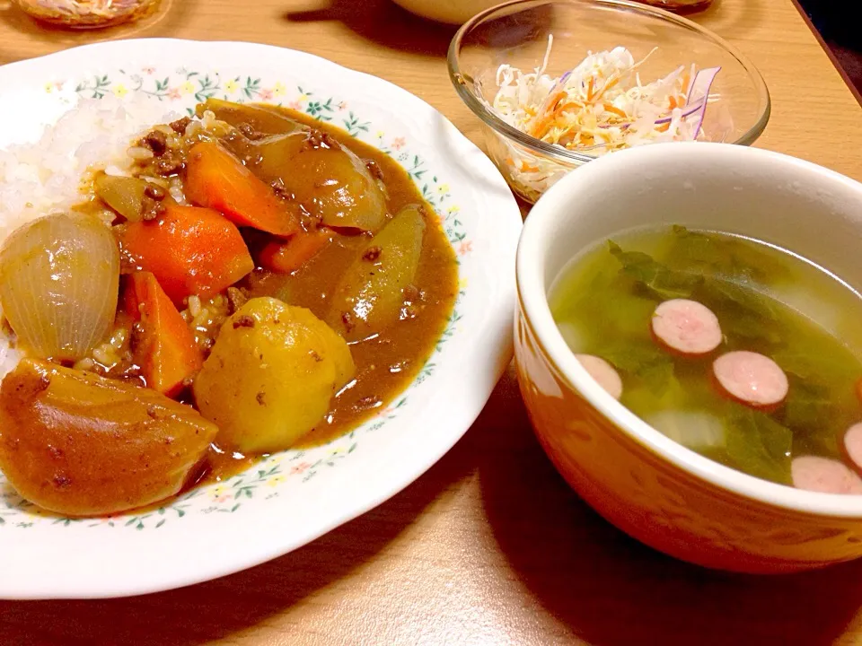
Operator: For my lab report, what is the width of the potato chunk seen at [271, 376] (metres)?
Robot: 0.045 metres
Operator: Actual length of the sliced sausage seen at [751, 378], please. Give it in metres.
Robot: 0.021 metres
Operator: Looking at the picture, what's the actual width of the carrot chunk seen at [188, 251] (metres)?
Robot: 0.031 metres
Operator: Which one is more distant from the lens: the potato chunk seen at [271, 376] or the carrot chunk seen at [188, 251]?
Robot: the carrot chunk
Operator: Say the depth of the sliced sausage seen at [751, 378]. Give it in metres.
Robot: 0.243 metres
